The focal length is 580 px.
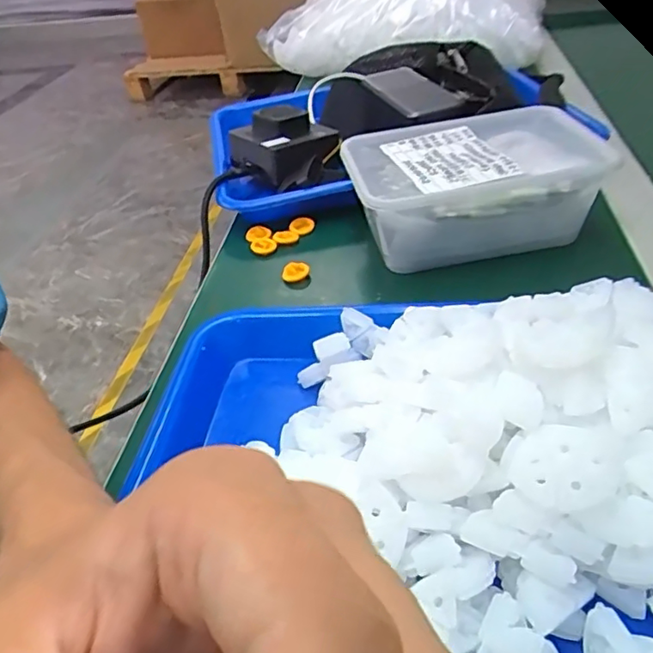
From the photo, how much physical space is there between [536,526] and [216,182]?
37.8 cm

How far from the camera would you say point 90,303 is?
161.7 cm

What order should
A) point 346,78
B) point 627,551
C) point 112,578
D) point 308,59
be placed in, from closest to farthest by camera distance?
point 112,578, point 627,551, point 346,78, point 308,59

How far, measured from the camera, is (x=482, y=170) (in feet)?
1.258

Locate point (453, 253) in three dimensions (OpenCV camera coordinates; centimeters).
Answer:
(8.7, -5.0, 39.9)

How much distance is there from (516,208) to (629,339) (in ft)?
0.554

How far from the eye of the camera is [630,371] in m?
0.228

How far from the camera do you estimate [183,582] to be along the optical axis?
0.307 ft

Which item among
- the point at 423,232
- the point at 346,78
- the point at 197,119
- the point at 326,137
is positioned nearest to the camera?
the point at 423,232

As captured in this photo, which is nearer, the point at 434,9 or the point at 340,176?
the point at 340,176

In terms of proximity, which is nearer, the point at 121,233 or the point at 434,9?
the point at 434,9

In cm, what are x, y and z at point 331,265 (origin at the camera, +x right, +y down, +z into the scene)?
(0.4, -4.6, 43.9)

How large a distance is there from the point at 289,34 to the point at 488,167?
0.456m

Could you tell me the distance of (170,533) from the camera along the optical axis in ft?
0.313

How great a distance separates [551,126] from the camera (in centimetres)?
42.5

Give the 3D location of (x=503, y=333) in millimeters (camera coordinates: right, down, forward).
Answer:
(77, 3, 254)

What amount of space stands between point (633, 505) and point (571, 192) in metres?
0.234

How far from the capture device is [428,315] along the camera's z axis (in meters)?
0.285

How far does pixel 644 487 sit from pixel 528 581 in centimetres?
5.4

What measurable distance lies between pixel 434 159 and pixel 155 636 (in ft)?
1.202

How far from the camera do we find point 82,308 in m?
1.623

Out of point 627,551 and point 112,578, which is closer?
point 112,578

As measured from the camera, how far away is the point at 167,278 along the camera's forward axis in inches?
67.10
